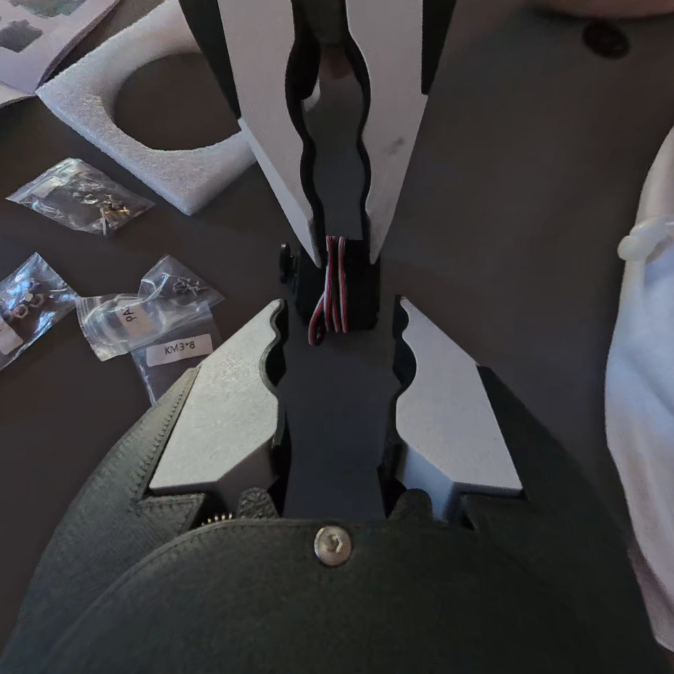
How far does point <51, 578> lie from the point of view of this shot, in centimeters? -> ~5.2 cm.
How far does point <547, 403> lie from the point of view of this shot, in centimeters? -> ~15.6 cm.
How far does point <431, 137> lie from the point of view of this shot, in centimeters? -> ~19.3 cm.
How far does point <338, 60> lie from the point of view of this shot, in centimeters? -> ~14.4 cm.
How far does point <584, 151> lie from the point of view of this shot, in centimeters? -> ~19.4 cm.
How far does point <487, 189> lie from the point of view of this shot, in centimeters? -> ~18.5 cm.
